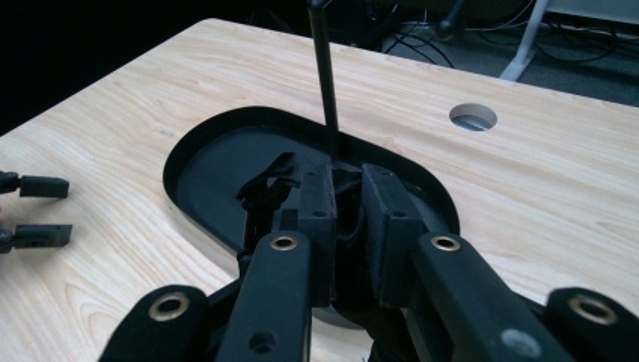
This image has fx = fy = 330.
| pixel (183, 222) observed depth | 319 millimetres |
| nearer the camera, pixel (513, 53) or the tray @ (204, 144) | the tray @ (204, 144) |
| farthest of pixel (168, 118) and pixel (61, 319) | pixel (168, 118) |
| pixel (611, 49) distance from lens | 1489 millimetres |
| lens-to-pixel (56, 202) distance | 361 millimetres |
